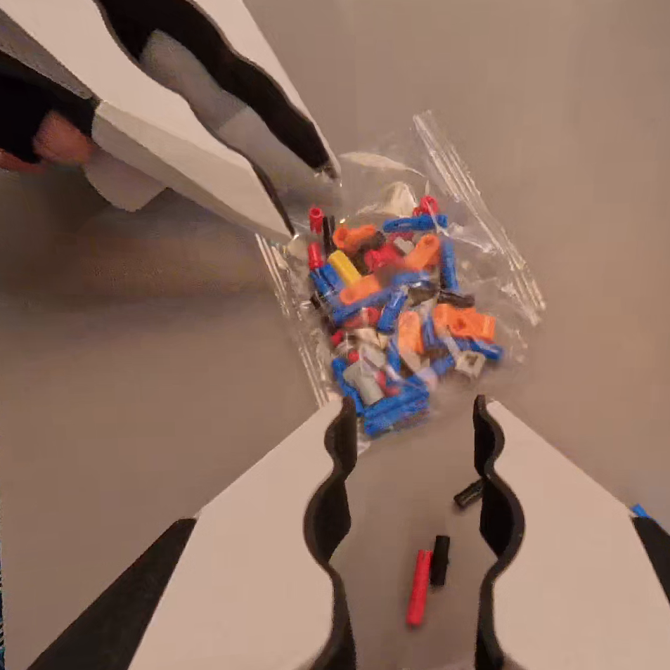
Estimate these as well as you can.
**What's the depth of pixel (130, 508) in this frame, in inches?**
8.7 inches

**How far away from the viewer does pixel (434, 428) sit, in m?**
0.194 metres

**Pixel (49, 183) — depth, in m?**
0.309 metres

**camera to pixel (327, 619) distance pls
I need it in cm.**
7.0 centimetres

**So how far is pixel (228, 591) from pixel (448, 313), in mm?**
145 millimetres

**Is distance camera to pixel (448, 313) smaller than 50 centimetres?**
yes

